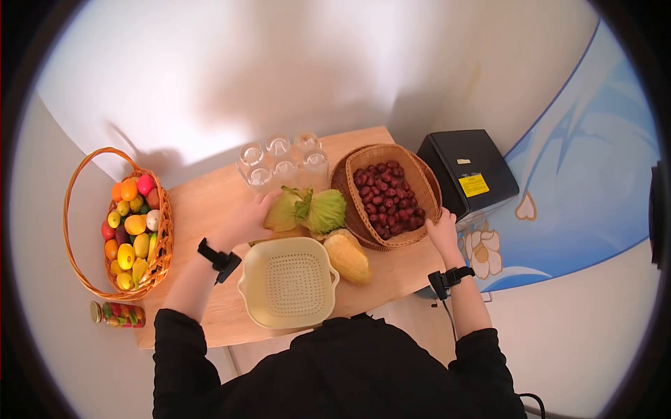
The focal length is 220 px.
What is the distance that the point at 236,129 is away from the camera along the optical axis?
63.0cm

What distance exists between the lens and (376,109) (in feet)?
2.748

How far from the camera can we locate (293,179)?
0.528 m

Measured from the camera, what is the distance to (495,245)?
31.37 inches

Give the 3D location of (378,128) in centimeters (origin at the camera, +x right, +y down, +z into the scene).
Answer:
(15.8, -33.7, 78.3)

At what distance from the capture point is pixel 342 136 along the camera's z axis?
762 millimetres

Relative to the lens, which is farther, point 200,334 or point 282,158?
point 282,158

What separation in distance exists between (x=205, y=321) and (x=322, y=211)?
1.632ft

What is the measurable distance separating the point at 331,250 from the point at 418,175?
0.343m

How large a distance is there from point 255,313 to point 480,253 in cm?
104.1

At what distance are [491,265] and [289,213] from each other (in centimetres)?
97.4

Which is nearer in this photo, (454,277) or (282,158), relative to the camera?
(454,277)

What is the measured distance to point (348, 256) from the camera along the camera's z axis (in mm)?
514

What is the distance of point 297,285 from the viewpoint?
562 mm

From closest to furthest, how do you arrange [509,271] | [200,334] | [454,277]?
1. [200,334]
2. [454,277]
3. [509,271]

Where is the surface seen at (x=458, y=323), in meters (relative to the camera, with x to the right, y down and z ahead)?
(0.242, 0.218, 0.340)

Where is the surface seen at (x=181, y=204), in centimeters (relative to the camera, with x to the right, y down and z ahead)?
(-56.7, -4.0, 63.0)

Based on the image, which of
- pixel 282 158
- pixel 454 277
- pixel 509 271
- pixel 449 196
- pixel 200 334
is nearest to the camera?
pixel 200 334

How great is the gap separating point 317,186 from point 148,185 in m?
0.577

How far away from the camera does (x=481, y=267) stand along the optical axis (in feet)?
3.033

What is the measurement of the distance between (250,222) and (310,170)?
209 millimetres

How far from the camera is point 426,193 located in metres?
0.593

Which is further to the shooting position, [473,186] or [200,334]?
[473,186]
